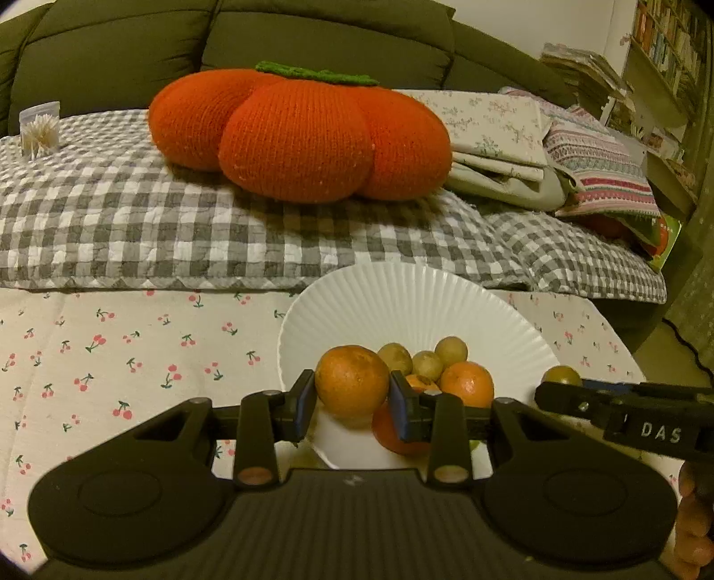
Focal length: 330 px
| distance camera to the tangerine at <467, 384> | 19.8 cm. |
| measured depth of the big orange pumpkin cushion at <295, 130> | 23.1 cm. |
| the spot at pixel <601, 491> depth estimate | 4.4 cm. |
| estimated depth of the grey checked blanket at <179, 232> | 24.6 cm. |
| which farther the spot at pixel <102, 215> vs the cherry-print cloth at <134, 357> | The spot at pixel <102, 215>. |
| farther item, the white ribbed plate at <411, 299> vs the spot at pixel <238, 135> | The white ribbed plate at <411, 299>. |
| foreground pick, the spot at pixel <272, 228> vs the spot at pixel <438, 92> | The spot at pixel <272, 228>. |
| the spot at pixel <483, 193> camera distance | 49.5 cm. |
